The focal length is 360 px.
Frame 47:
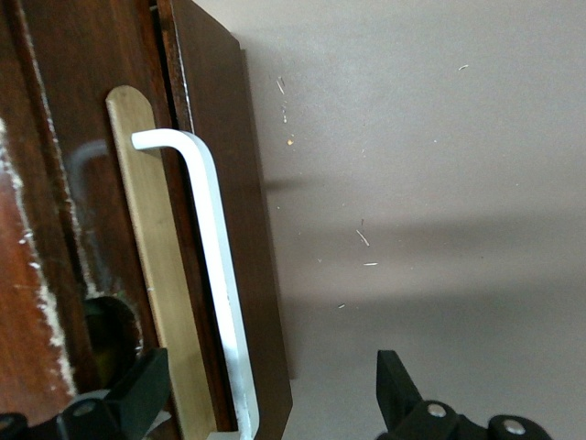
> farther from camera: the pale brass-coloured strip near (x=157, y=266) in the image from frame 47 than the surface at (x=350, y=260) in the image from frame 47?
no
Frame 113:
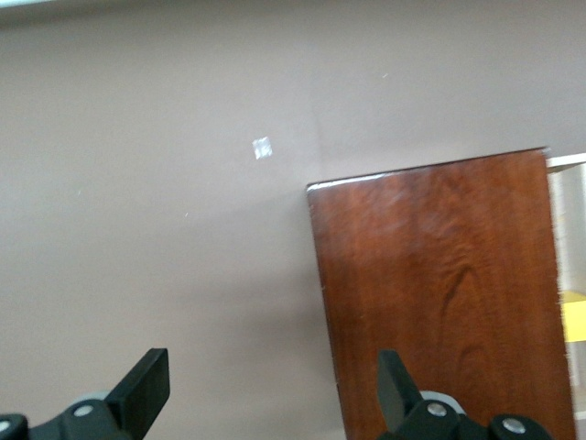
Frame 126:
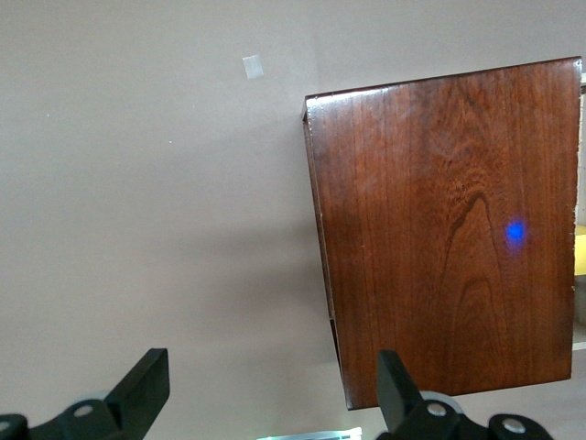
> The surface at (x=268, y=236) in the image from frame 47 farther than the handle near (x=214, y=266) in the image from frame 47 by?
16.0 centimetres
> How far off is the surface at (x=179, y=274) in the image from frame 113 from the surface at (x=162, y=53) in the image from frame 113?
35.9 centimetres
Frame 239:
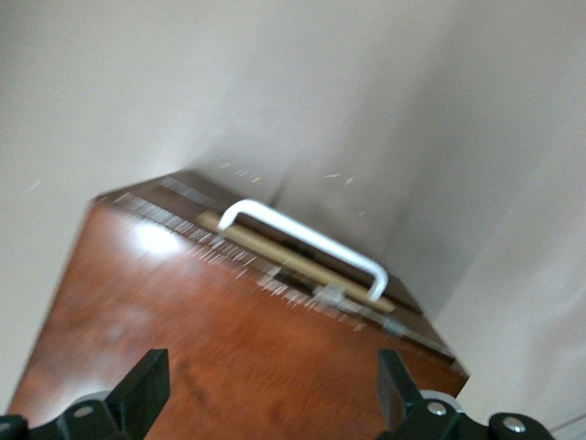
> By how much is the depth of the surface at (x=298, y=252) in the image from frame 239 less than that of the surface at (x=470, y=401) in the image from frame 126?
27.8 centimetres
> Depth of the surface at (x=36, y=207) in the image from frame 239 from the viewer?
47.0 centimetres
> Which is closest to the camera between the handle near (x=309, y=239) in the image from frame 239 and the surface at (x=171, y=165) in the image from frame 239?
the handle near (x=309, y=239) in the image from frame 239
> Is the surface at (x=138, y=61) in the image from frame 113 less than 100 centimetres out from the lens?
yes
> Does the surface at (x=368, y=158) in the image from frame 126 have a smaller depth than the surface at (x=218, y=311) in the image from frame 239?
no
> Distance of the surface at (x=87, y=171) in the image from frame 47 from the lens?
12.8 centimetres
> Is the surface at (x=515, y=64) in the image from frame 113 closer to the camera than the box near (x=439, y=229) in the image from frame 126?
no
